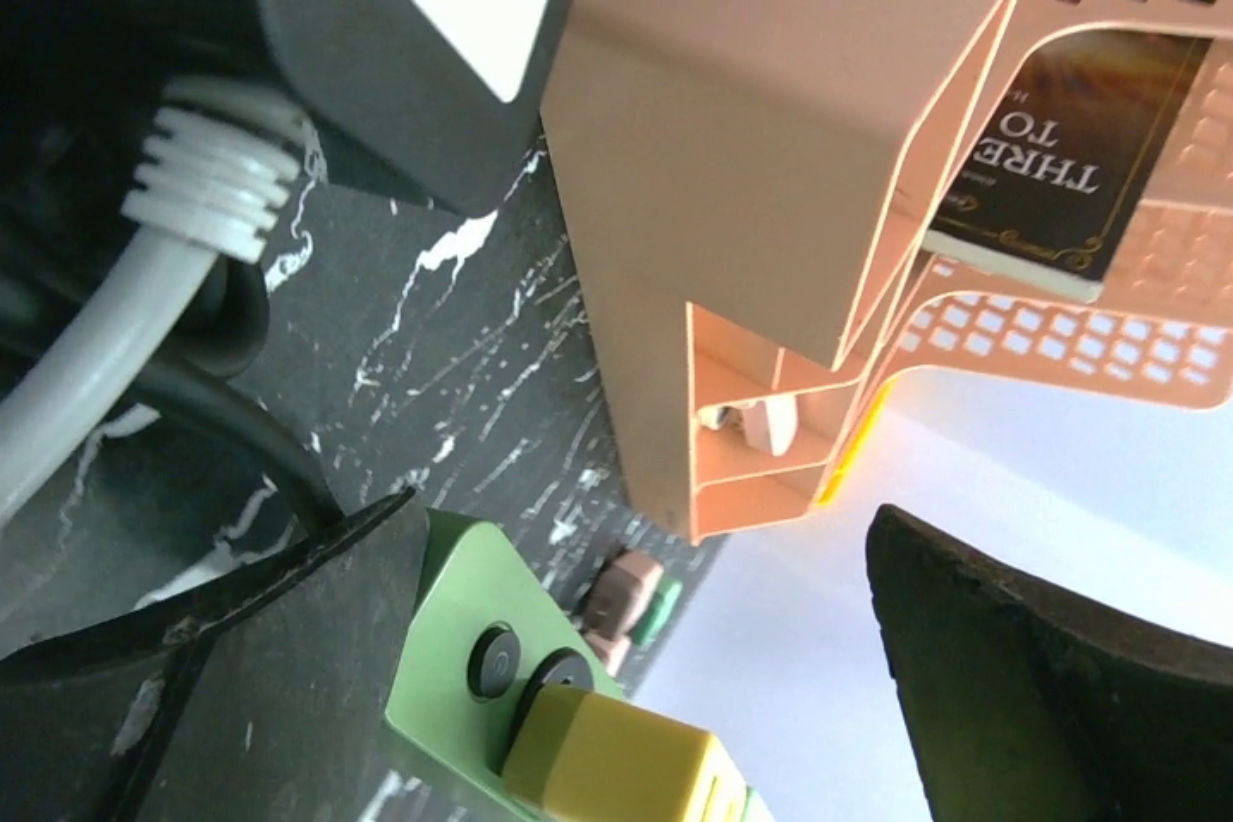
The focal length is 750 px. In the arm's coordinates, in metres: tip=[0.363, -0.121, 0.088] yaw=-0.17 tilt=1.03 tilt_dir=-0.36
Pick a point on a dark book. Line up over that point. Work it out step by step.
Dark book: pixel (1036, 210)
Going straight down, the gripper lands at: (366, 348)
Gap right in the picture: about 0.207 m
Gap up in the picture: about -0.066 m, after correcting for the viewing angle (in raw pixels, the point is above the landing spot)
Picture right, in the arm's axes = (cos(yaw), sin(yaw)) = (cos(-0.17), sin(-0.17)) = (0.986, -0.169)
Picture up, in the arm's axes = (-sin(yaw), cos(yaw)) = (0.169, 0.986)
Move = gap right * picture right + gap up * picture up = 0.207 * (0.986, -0.169) + (-0.066) * (0.169, 0.986) = (0.193, -0.100) m
Goal = tip + move = (0.363, -0.121) + (0.193, -0.100) = (0.556, -0.221) m
Distance to move = sqrt(0.193^2 + (-0.100)^2) = 0.217 m
Already lined up (within 0.02 m)? 0.217 >= 0.02, so no
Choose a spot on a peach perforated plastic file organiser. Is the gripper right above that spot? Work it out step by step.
Peach perforated plastic file organiser: pixel (757, 121)
Going straight down, the gripper lands at: (366, 348)
Gap right in the picture: about 0.066 m
Gap up in the picture: about 0.042 m
Picture right, in the arm's axes = (cos(yaw), sin(yaw)) = (cos(-0.17), sin(-0.17)) = (0.986, -0.169)
Picture up, in the arm's axes = (-sin(yaw), cos(yaw)) = (0.169, 0.986)
Move = gap right * picture right + gap up * picture up = 0.066 * (0.986, -0.169) + 0.042 * (0.169, 0.986) = (0.072, 0.030) m
Goal = tip + move = (0.363, -0.121) + (0.072, 0.030) = (0.435, -0.091) m
Distance to move = sqrt(0.072^2 + 0.030^2) = 0.078 m
Lined up (within 0.02 m)? 0.078 >= 0.02, so no
